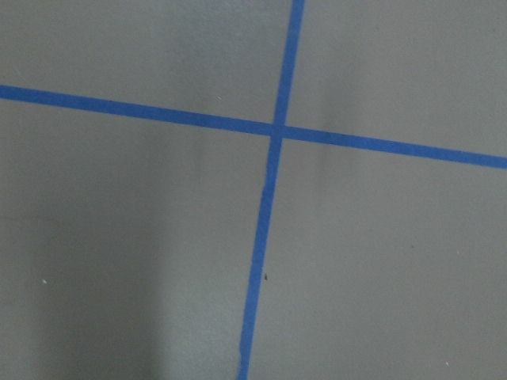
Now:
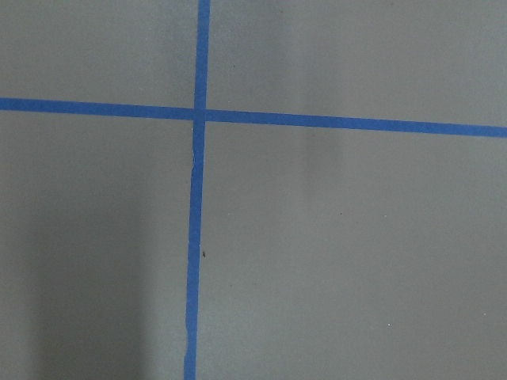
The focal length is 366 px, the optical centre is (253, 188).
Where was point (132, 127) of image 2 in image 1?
[206, 138]
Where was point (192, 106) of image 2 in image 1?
[271, 121]
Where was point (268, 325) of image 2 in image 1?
[324, 357]
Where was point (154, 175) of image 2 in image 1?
[224, 190]
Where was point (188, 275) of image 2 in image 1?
[248, 298]
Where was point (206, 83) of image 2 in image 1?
[287, 98]
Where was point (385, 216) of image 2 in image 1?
[455, 255]
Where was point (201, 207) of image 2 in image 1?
[268, 228]
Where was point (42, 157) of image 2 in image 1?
[109, 161]
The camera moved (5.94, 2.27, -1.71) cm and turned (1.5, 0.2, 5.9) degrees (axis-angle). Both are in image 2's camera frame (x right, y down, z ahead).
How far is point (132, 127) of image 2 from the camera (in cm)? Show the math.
In image 1: (206, 138)
Lens distortion: small
With the camera's turn undone = (206, 138) rotated by (-1.5, -0.2, -5.9) degrees = (200, 153)
Parallax in x = 200 − 132 = 68 px
Pixels from centre = 200 − 253 = -53 px
Depth = (focal length × move right − pixels from centre × move ahead) ÷ parallax = (366 × 5.94 − (-53) × (-1.71)) ÷ 68 = (2174.04 − 90.63) ÷ 68 = 2083.41 ÷ 68 = 30.6 cm
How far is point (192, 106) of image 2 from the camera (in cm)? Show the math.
In image 1: (271, 121)
Lens distortion: small
With the camera's turn undone = (271, 121) rotated by (-1.5, -0.2, -5.9) degrees = (263, 129)
Parallax in x = 263 − 192 = 71 px
Pixels from centre = 263 − 253 = 10 px
Depth = (focal length × move right − pixels from centre × move ahead) ÷ parallax = (366 × 5.94 − 10 × (-1.71)) ÷ 71 = (2174.04 − (-17.1)) ÷ 71 = 2191.14 ÷ 71 = 30.9 cm
